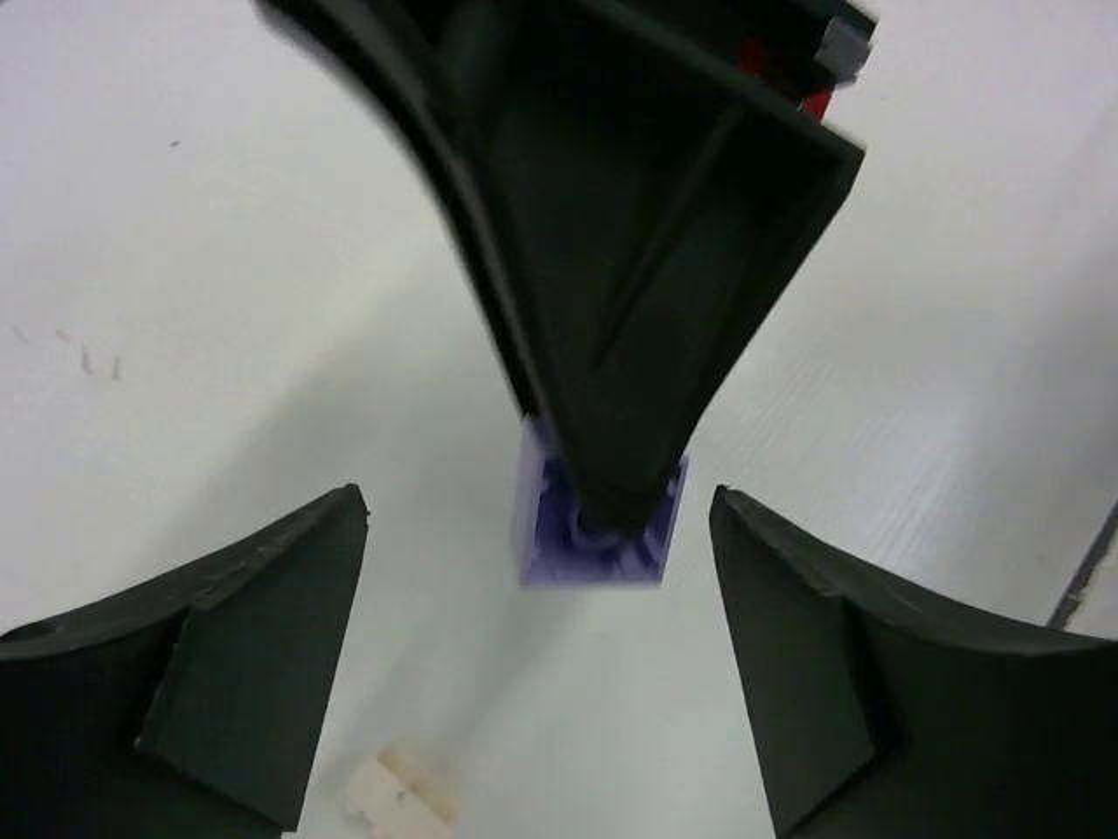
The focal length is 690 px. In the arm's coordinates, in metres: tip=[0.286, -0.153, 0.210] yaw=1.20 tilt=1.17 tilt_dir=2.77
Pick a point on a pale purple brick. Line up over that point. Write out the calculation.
Pale purple brick: at (605, 556)
Spot straight below the gripper: (534, 505)
Offset right in the image: about 0.014 m
Offset up in the image: about -0.012 m
Image right, in the arm's axes = (cos(yaw), sin(yaw)) = (cos(1.20), sin(1.20)) = (0.362, 0.932)
Image up, in the arm's axes = (-sin(yaw), cos(yaw)) = (-0.932, 0.362)
Move = offset right * image right + offset up * image up = 0.014 * (0.362, 0.932) + (-0.012) * (-0.932, 0.362) = (0.016, 0.009) m
Target = tip + move = (0.286, -0.153) + (0.016, 0.009) = (0.302, -0.144) m
Length of the move = sqrt(0.016^2 + 0.009^2) = 0.018 m
Lined up before moving (within 0.02 m)? 0.018 < 0.02, so yes
